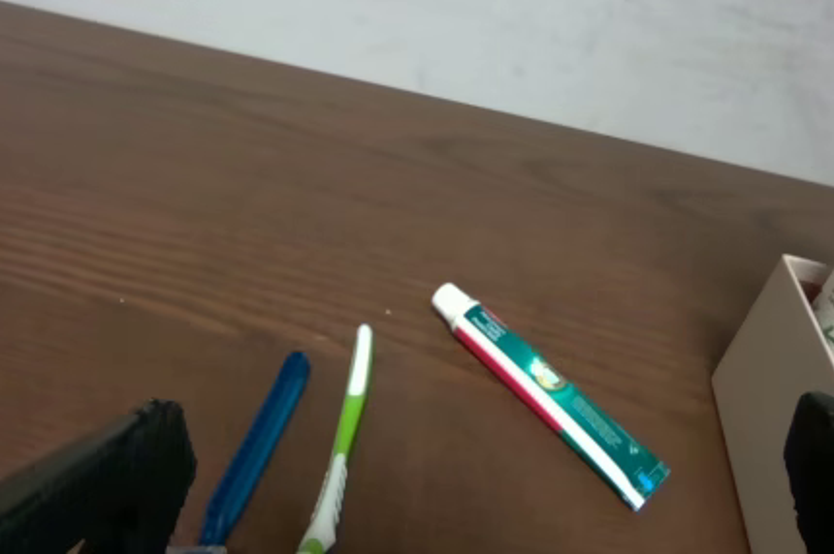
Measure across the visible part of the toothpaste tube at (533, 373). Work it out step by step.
Real span ~ 14.4 cm
Endpoints: (442, 285), (652, 489)
Apparent span = sqrt((652 - 442)**2 + (489 - 285)**2) = 293 px
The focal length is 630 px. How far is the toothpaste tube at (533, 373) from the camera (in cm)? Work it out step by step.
Depth = focal length * real span / apparent span = 630 * 14.4 / 293 = 31.0 cm
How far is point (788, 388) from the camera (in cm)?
27.3
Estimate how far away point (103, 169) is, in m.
0.41
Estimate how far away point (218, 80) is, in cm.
54.7
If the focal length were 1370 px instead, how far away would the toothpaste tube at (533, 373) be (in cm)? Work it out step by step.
Depth = focal length * real span / apparent span = 1370 * 14.4 / 293 = 67.3 cm
